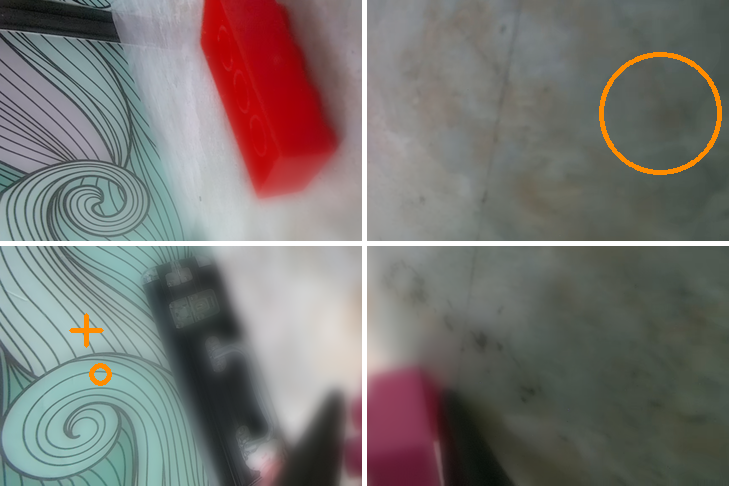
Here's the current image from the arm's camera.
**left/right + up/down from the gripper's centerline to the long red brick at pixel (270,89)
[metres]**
Left: 0.04 m / up: 0.09 m

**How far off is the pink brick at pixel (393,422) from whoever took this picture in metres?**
0.08 m

